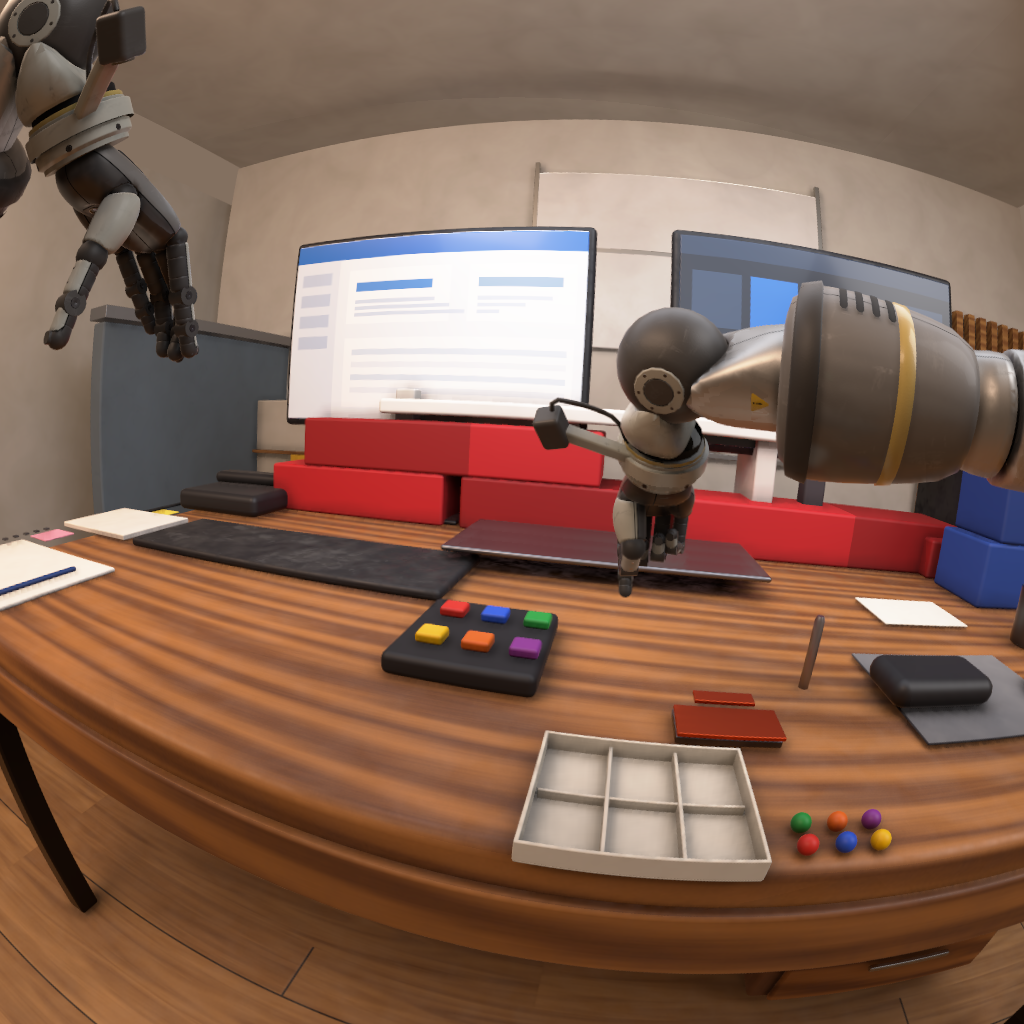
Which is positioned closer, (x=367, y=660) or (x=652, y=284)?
(x=367, y=660)

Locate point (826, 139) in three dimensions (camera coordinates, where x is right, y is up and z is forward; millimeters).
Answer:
(1857, 2199, 2175)

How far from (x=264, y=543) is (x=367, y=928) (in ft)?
2.68

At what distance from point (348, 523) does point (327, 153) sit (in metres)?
2.55

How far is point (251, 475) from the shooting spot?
1.32m

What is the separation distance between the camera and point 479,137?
7.463 ft

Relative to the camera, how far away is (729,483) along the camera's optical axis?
92.02 inches

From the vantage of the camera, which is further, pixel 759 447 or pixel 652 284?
pixel 652 284

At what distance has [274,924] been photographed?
77.8cm

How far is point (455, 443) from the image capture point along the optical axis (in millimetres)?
1166

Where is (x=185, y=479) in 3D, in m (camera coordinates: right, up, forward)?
(-1.448, 0.144, 2.031)

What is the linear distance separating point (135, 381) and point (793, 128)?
140.80 inches

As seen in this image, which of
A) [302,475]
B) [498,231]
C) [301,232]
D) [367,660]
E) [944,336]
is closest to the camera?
[944,336]

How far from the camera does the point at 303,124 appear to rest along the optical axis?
2.53m

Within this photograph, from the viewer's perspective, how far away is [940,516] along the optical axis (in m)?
1.04

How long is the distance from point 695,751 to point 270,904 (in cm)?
103.6

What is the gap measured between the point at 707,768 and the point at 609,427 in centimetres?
215.2

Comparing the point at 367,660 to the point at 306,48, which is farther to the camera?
the point at 306,48

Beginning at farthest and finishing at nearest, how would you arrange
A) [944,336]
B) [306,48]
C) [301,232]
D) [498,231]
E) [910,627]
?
[301,232] > [306,48] > [498,231] > [910,627] > [944,336]

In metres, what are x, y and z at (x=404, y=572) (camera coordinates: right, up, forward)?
(-0.164, -0.093, 0.792)

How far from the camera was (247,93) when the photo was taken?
2.06 m

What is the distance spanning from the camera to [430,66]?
202.7 centimetres

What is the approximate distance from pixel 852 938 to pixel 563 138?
9.663 feet
